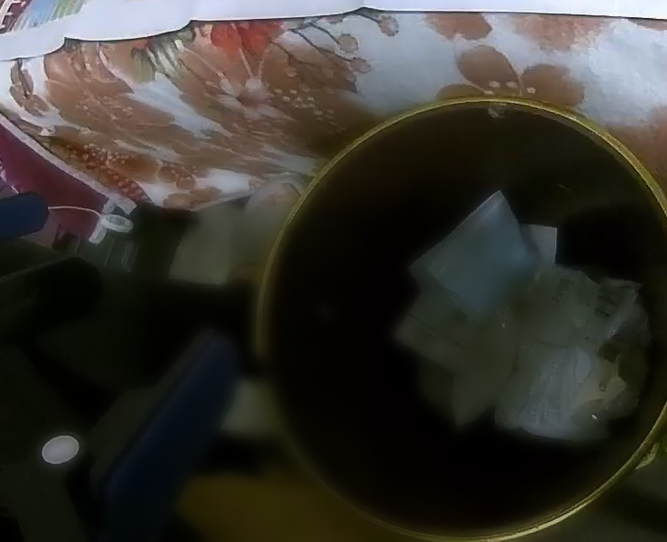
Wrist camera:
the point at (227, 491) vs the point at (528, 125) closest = the point at (528, 125)
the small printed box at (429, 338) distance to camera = 42.2 cm
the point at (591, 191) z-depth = 31.7 cm
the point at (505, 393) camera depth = 37.3 cm
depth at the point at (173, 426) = 9.7 cm
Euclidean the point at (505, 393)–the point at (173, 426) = 31.9 cm
